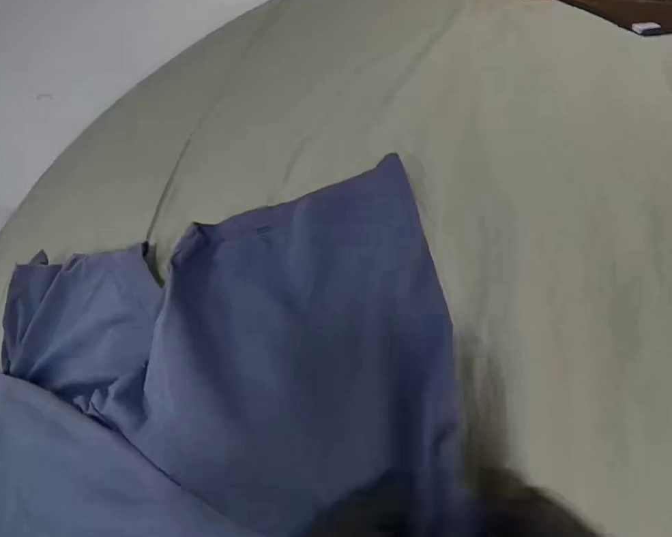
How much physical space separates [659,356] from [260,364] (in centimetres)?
16.7

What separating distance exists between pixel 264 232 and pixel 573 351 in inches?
6.45

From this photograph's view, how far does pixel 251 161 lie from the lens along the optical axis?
0.310 metres

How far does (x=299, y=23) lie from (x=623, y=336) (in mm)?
593

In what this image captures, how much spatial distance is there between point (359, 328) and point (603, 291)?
10.5 cm

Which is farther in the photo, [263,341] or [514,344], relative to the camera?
[263,341]

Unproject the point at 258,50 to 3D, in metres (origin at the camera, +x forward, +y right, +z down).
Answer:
(0.508, -0.126, -0.309)

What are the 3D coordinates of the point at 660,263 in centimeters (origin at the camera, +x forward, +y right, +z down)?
(12.8, 14.0, -0.6)

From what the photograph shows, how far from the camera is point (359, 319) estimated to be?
0.156m

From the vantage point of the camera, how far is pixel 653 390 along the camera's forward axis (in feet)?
0.342

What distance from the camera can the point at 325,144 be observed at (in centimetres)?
27.7

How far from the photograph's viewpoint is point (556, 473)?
10.7 centimetres

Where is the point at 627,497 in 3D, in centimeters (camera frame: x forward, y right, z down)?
(8.9, 9.6, 7.9)

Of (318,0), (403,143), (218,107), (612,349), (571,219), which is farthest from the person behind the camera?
(318,0)

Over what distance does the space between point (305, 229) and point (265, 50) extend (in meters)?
0.418

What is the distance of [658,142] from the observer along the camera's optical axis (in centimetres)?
16.3

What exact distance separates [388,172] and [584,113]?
13.0 cm

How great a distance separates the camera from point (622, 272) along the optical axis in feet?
0.443

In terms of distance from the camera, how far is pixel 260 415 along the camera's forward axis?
0.529 ft

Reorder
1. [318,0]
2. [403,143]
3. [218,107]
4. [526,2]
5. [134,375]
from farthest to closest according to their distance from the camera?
[318,0] > [218,107] > [526,2] > [403,143] > [134,375]

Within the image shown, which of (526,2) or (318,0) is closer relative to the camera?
(526,2)

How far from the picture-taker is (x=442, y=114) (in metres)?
0.245

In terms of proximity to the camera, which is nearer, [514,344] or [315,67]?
[514,344]
